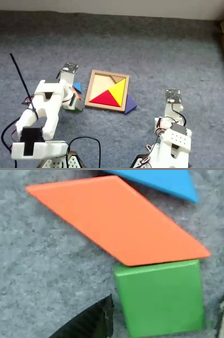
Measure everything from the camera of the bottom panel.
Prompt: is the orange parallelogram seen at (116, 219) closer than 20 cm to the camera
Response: yes

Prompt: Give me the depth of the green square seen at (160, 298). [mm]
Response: Around 104 mm.

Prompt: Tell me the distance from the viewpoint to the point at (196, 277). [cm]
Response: Close to 10.0 cm.

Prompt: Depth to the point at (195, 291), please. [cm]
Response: Roughly 10.2 cm.

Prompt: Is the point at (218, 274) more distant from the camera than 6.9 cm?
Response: yes

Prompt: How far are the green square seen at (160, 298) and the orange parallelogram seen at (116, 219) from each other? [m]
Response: Looks like 0.038 m.

